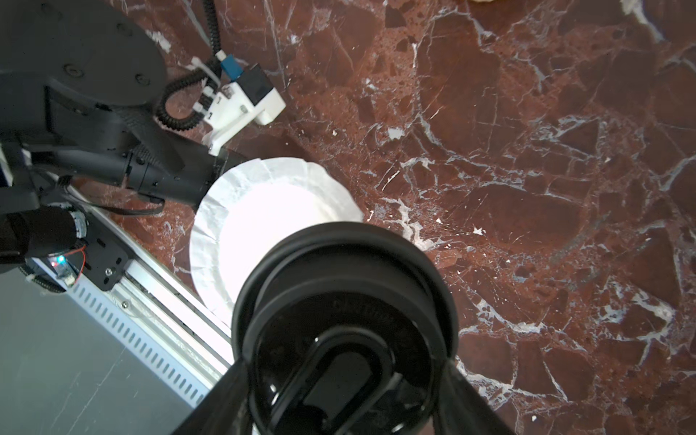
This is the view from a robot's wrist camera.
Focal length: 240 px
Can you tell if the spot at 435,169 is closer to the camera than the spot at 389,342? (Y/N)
N
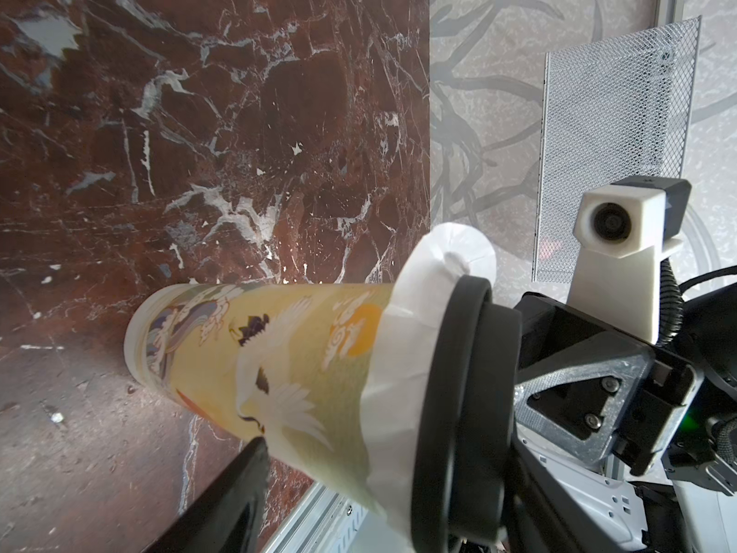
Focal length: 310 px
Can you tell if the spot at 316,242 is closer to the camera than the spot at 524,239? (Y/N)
Y
